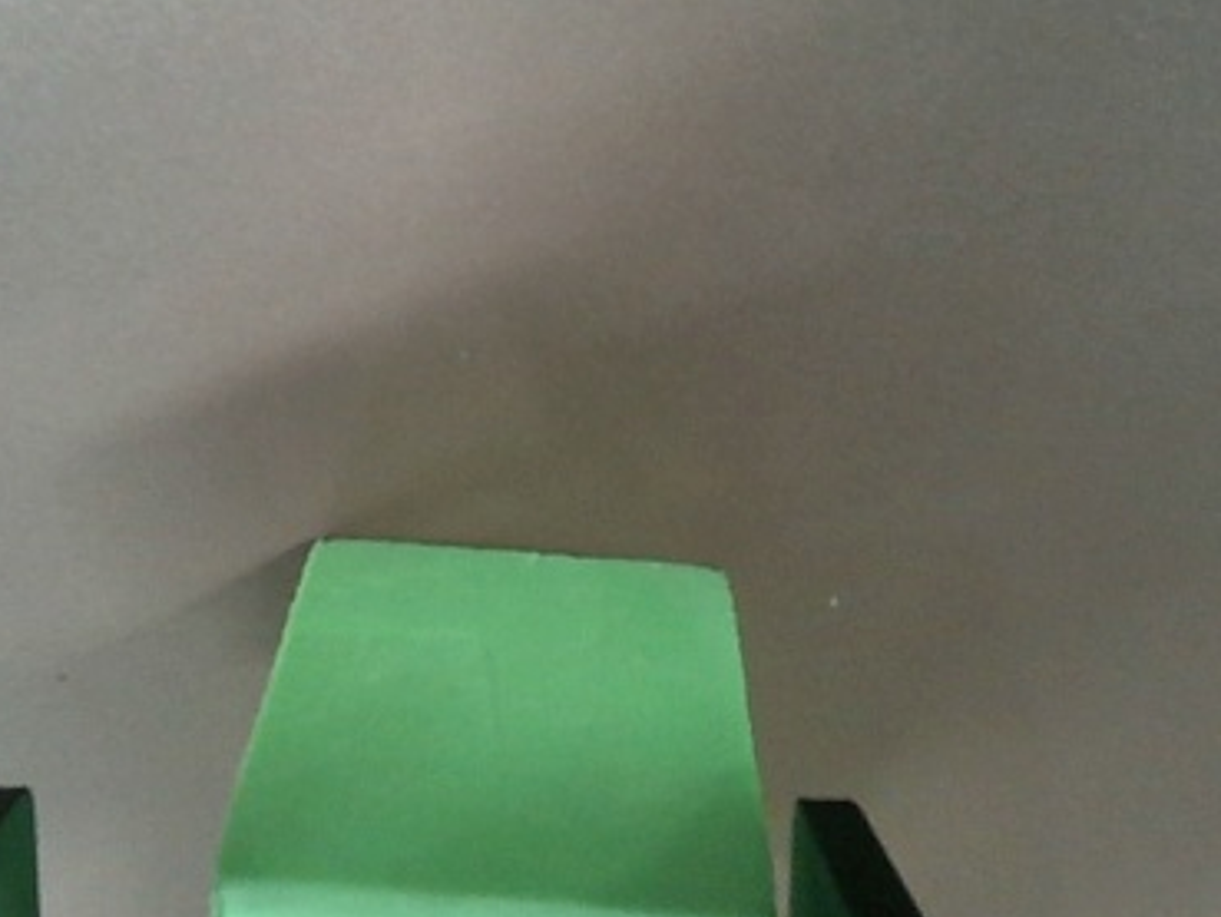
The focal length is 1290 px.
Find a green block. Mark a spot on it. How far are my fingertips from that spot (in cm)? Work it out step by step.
Where the fingertips would meet: pixel (416, 863), depth: about 16.4 cm
Green block: pixel (497, 878), depth: about 12.3 cm
Forward = object depth - fingertip depth = 12.3 - 16.4 = -4.1 cm
Right of the fingertips: about 1.0 cm
Down from the fingertips: about -1.4 cm
Distance = sqrt(forward^2 + right^2 + down^2) = sqrt((-4.1)^2 + 1.0^2 + (-1.4)^2) = 4.4 cm
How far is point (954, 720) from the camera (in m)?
0.197
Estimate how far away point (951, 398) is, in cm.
17.0
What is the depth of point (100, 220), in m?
0.157
